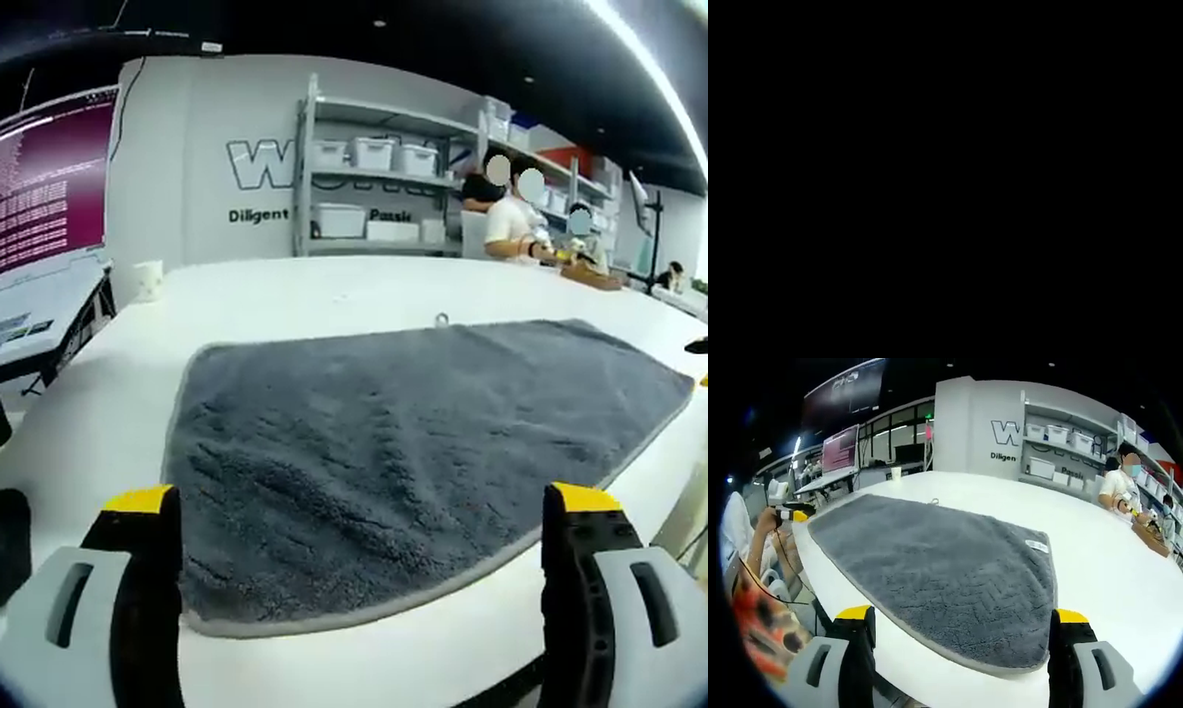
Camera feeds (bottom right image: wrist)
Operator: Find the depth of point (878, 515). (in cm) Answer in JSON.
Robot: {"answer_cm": 39.6}
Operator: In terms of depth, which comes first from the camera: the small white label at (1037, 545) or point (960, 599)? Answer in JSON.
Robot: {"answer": "point (960, 599)"}
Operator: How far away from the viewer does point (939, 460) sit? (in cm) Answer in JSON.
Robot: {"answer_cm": 265.2}
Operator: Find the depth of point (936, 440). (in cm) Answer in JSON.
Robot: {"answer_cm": 246.6}
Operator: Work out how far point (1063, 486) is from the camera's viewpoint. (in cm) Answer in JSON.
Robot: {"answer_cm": 172.5}
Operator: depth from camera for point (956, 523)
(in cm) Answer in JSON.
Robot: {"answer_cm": 36.5}
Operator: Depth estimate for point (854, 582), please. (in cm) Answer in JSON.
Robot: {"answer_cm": 19.5}
